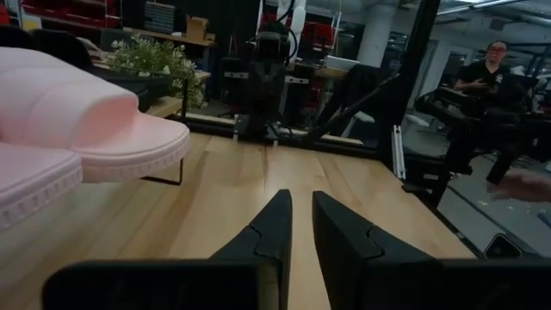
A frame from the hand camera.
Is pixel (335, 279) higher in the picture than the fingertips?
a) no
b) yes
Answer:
a
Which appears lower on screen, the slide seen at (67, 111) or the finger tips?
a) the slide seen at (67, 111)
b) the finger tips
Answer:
b
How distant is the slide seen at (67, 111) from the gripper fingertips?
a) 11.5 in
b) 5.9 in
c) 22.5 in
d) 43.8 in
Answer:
b
